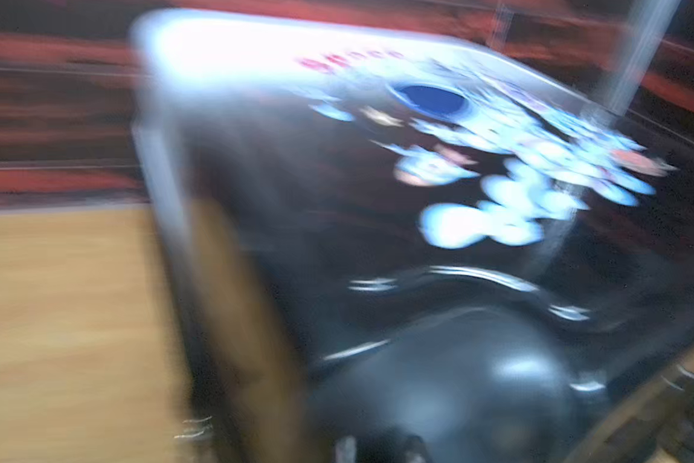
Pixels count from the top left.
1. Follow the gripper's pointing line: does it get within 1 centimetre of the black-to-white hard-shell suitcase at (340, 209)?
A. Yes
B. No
B. No
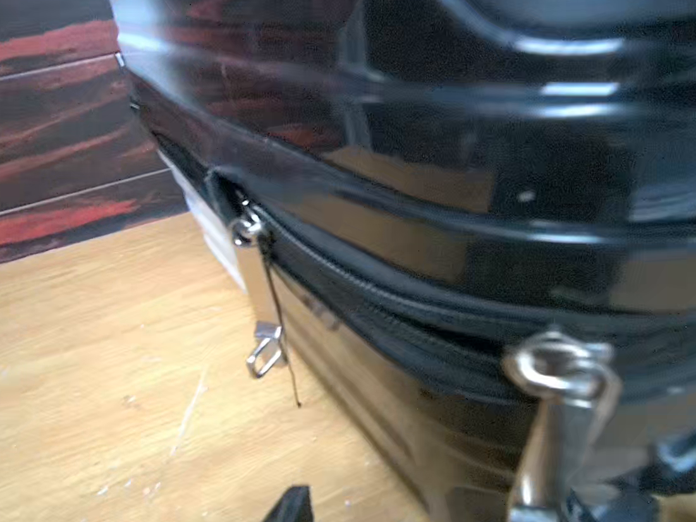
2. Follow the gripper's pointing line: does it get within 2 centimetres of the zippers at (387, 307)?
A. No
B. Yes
A. No
